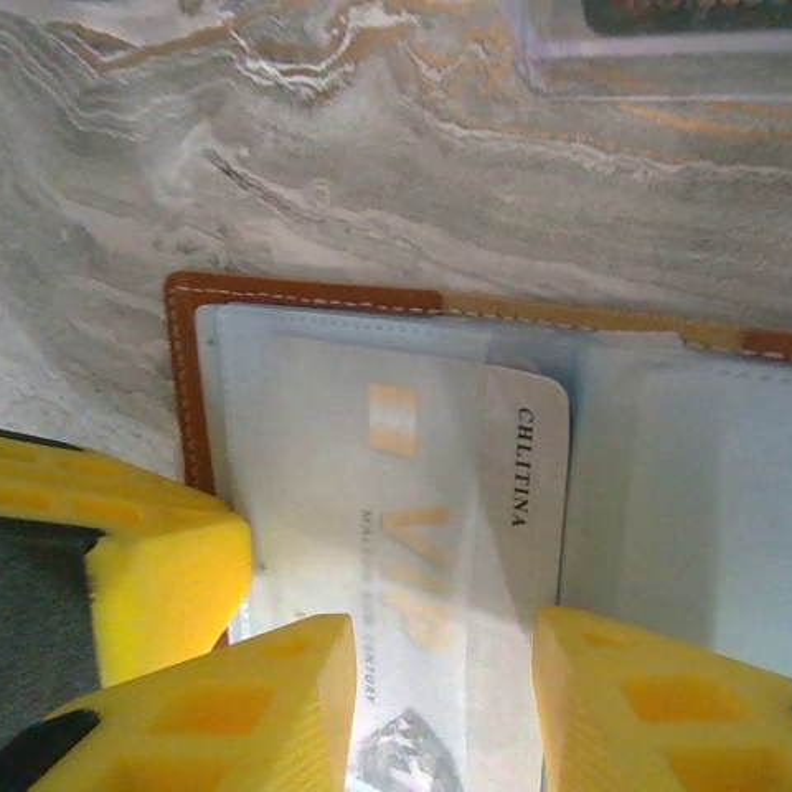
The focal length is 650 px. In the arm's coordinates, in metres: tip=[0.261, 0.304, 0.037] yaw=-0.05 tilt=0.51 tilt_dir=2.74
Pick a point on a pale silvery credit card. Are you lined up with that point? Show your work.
Pale silvery credit card: at (436, 497)
Spot straight below the gripper: (477, 600)
Offset right in the picture ≈ -0.008 m
Offset up in the picture ≈ 0.017 m
Picture right, in the arm's axes = (cos(yaw), sin(yaw)) = (cos(-0.05), sin(-0.05)) = (0.999, -0.050)
Picture up, in the arm's axes = (-sin(yaw), cos(yaw)) = (0.050, 0.999)
Move = offset right × picture right + offset up × picture up = -0.008 × (0.999, -0.050) + 0.017 × (0.050, 0.999) = (-0.007, 0.017) m
New position = tip + move = (0.261, 0.304) + (-0.007, 0.017) = (0.254, 0.321) m
Length of the move = √((-0.007)² + 0.017²) = 0.018 m
Lined up (within 0.02 m)? 0.018 < 0.02, so yes
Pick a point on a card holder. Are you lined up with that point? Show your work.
Card holder: at (190, 380)
Spot straight below the gripper: (477, 600)
Offset right in the picture ≈ -0.065 m
Offset up in the picture ≈ 0.029 m
Picture right, in the arm's axes = (cos(yaw), sin(yaw)) = (cos(-0.05), sin(-0.05)) = (0.999, -0.050)
Picture up, in the arm's axes = (-sin(yaw), cos(yaw)) = (0.050, 0.999)
Move = offset right × picture right + offset up × picture up = -0.065 × (0.999, -0.050) + 0.029 × (0.050, 0.999) = (-0.063, 0.032) m
New position = tip + move = (0.261, 0.304) + (-0.063, 0.032) = (0.198, 0.336) m
Length of the move = √((-0.063)² + 0.032²) = 0.071 m
Lined up (within 0.02 m)? 0.071 ≥ 0.02, so no
